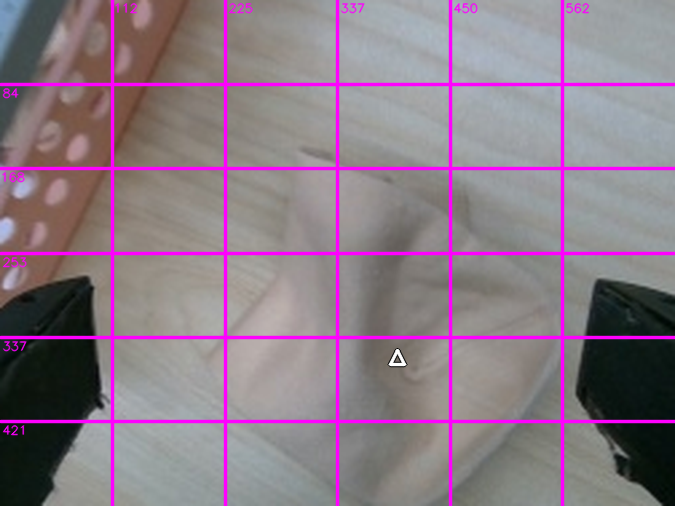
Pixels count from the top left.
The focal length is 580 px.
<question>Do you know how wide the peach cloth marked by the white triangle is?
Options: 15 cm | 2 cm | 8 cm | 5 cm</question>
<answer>8 cm</answer>
